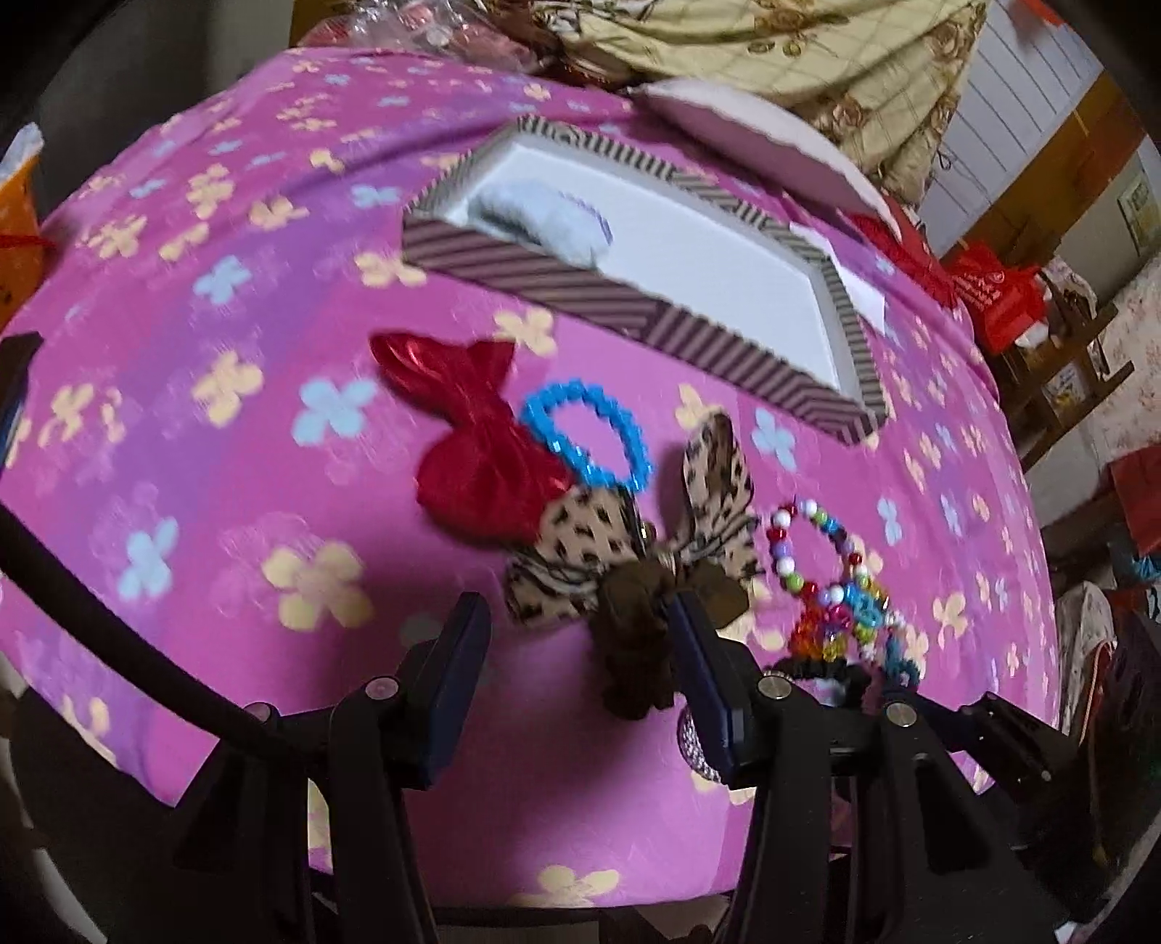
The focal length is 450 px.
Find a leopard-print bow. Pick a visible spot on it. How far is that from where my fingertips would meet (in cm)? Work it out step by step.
Where the fingertips would meet: pixel (580, 604), depth: about 13.1 cm
Leopard-print bow: pixel (599, 562), depth: about 16.1 cm
Ahead = object depth - fingertip depth = 16.1 - 13.1 = 3.0 cm
Right of the fingertips: about 0.7 cm
Down from the fingertips: about -0.8 cm
Distance = sqrt(ahead^2 + right^2 + down^2) = sqrt(3.0^2 + 0.7^2 + (-0.8)^2) = 3.2 cm
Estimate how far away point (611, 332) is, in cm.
24.7
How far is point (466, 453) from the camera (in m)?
0.154
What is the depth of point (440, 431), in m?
0.187
